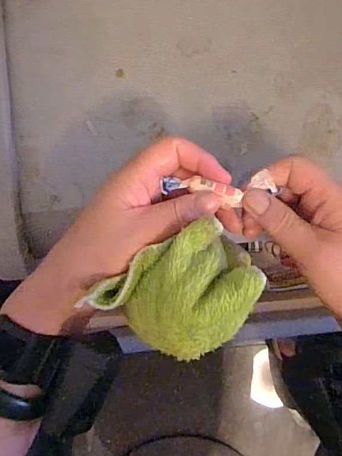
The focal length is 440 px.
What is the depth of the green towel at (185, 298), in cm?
27.1
